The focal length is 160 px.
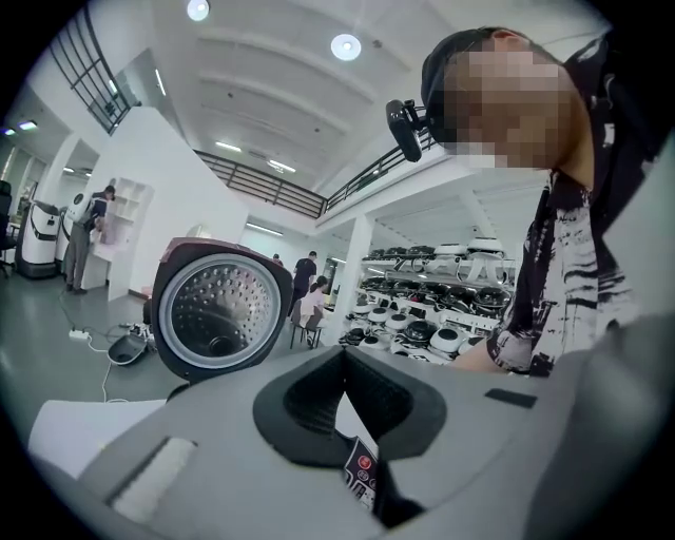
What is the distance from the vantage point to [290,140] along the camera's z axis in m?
5.02

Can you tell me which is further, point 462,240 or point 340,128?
point 340,128

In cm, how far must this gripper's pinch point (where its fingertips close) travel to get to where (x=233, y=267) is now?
24.4

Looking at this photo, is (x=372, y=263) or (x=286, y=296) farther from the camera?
(x=372, y=263)

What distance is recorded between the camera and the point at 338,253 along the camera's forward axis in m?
6.51

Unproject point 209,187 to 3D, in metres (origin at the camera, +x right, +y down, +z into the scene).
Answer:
(-2.287, -1.434, 2.187)

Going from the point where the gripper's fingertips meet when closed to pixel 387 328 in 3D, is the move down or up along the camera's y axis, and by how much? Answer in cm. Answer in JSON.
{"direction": "down", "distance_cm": 64.9}

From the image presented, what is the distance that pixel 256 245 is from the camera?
4889 mm

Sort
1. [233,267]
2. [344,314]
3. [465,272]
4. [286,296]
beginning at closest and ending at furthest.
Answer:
1. [233,267]
2. [286,296]
3. [465,272]
4. [344,314]

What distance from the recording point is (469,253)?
1115 millimetres

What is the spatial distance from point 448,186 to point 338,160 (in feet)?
16.08

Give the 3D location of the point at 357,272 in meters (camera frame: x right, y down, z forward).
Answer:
(0.281, 0.072, 2.389)

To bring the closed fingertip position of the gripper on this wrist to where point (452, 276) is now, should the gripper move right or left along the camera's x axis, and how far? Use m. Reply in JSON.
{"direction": "right", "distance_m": 1.017}

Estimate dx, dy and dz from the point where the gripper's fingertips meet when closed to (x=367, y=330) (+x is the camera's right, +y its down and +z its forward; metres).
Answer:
(0.345, 0.711, 1.733)

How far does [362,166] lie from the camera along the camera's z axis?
5.39 meters

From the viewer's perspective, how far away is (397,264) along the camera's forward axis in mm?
1738

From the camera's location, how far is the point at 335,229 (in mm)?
3772

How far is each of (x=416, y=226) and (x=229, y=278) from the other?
335.0 cm

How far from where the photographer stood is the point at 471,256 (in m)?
1.07

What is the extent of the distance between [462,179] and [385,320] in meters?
1.75

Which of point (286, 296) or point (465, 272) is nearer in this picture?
point (286, 296)

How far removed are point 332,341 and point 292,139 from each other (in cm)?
677.2

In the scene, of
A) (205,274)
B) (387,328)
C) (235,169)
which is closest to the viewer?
(205,274)

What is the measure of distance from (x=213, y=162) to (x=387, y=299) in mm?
5456

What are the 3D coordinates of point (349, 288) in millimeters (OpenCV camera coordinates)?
(170, 313, 2398)

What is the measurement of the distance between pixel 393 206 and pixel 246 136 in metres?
6.83

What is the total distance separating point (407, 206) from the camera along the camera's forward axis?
195.4 cm
